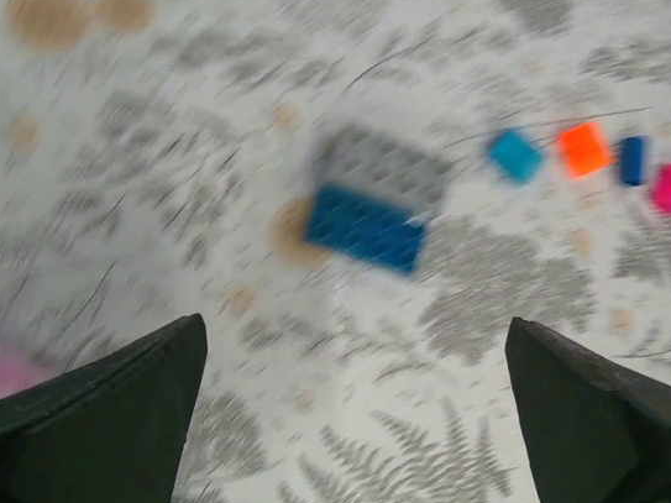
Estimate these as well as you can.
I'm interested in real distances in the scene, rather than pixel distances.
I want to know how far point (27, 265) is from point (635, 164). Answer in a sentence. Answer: The actual distance between point (27, 265) and point (635, 164) is close to 36.6 cm.
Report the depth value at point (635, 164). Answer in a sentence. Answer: Point (635, 164) appears at a camera distance of 34.0 cm.
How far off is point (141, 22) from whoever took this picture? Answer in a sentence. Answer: The range from the camera to point (141, 22) is 30.7 cm.
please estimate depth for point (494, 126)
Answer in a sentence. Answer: Seen from the camera, point (494, 126) lies at a depth of 33.8 cm.
